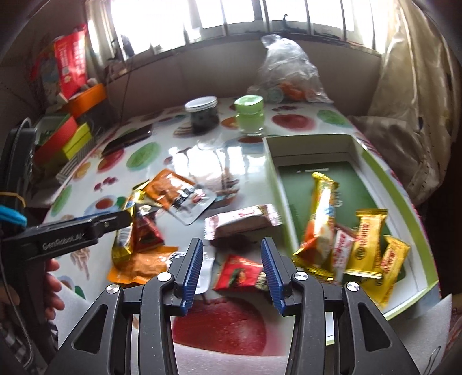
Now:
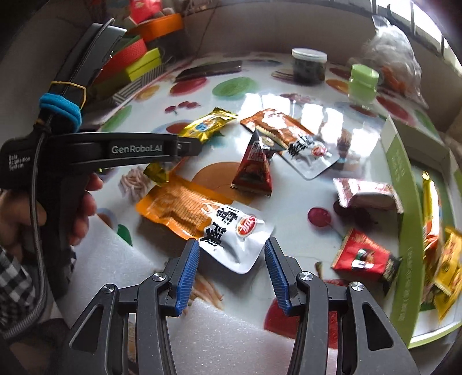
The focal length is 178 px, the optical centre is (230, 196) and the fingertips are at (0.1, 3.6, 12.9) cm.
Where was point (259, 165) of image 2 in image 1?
[146, 228]
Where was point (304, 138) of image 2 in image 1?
[186, 190]
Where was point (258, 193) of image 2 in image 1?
[153, 246]
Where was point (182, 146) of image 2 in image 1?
[109, 223]
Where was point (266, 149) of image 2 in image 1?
[146, 214]
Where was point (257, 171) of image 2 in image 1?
[149, 232]
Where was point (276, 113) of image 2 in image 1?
[167, 174]
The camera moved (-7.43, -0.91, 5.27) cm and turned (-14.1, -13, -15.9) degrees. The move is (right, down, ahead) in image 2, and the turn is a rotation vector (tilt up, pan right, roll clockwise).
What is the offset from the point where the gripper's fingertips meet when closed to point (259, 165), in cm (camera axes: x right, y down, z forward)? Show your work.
Match in image 1: (146, 228)
Lens distortion: too large to triangulate
Depth by eye ≈ 14.7 cm
Right of the camera = (x - centre x) × depth / focal length = (259 - 230) × 14.7 / 178 = 2.4 cm
Down from the camera = (y - centre y) × depth / focal length = (165 - 196) × 14.7 / 178 = -2.6 cm
From the fingertips = (right, down, depth) - fingertips = (2.4, -2.6, 14.7) - (0.1, 3.6, 12.9) = (2.3, -6.2, 1.8) cm
Is that point where the fingertips would close? no
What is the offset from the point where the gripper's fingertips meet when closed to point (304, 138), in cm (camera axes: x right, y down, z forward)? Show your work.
Match in image 1: (186, 190)
Lens distortion: too large to triangulate
Depth by eye ≈ 17.2 cm
Right of the camera ≈ 8.0 cm
Down from the camera ≈ -6.2 cm
From the fingertips = (right, down, depth) - fingertips = (8.0, -6.2, 17.2) - (0.1, 3.6, 12.9) = (7.9, -9.8, 4.3) cm
Is that point where the fingertips would close? no
